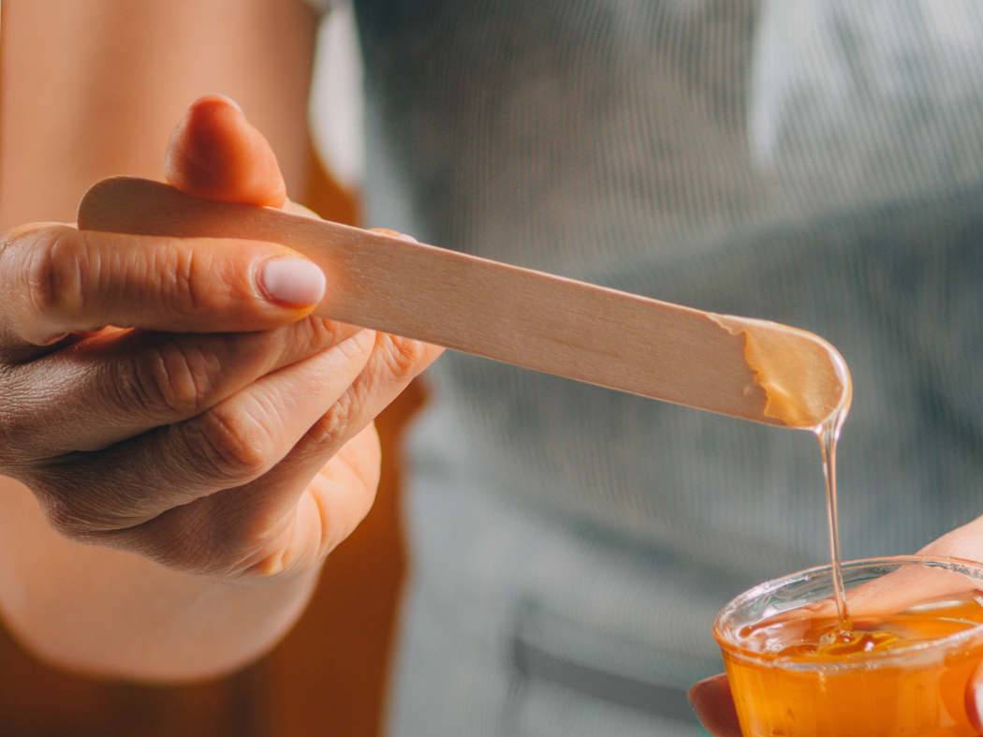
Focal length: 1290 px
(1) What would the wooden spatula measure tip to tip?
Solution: Around 14.3 cm long.
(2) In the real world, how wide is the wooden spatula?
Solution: Something like 1.7 cm.
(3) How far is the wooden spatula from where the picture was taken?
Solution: Its depth is about 23.3 cm.
